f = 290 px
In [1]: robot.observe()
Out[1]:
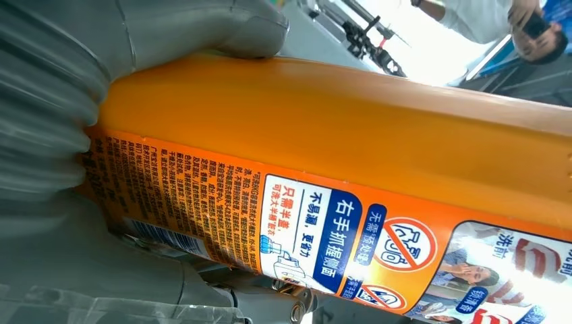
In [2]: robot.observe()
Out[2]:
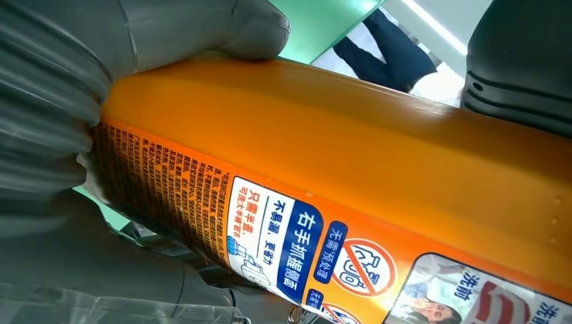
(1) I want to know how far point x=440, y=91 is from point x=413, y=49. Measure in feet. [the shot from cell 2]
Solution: roughly 1.0 ft
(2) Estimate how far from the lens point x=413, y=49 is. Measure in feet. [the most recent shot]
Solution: roughly 5.7 ft
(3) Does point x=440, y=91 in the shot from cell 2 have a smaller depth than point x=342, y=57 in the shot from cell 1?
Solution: no
